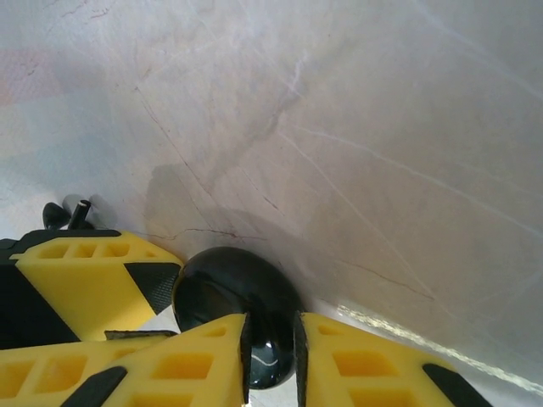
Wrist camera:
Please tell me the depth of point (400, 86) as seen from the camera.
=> 6.2 centimeters
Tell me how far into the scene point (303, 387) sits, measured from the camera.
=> 7.8 centimeters
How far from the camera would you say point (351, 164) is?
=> 7.5 centimeters
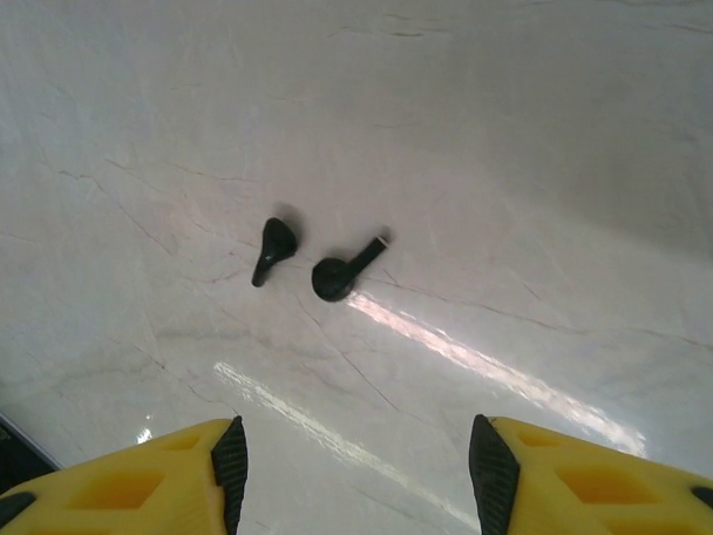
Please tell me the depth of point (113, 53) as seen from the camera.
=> 19.6 centimeters
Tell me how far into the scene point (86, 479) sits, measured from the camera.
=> 6.6 centimeters
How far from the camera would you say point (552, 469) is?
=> 6.7 centimeters
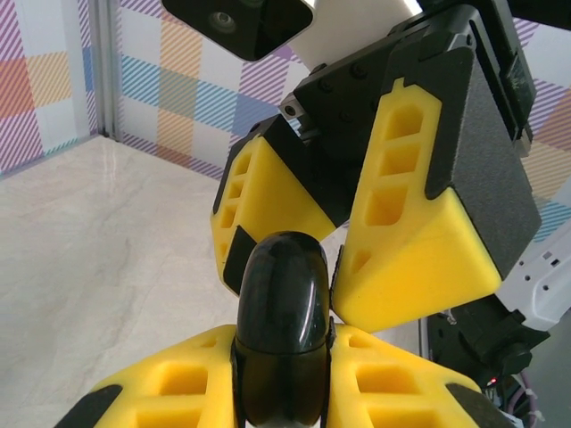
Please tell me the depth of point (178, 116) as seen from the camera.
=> 76.6 centimeters
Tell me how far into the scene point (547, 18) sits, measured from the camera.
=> 16.9 centimeters
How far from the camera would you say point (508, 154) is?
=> 9.2 centimeters
